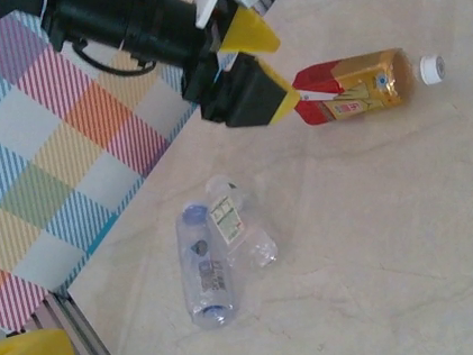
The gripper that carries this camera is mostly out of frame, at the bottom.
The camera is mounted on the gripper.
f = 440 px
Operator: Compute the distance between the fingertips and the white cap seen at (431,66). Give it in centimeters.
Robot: about 42.7 centimeters
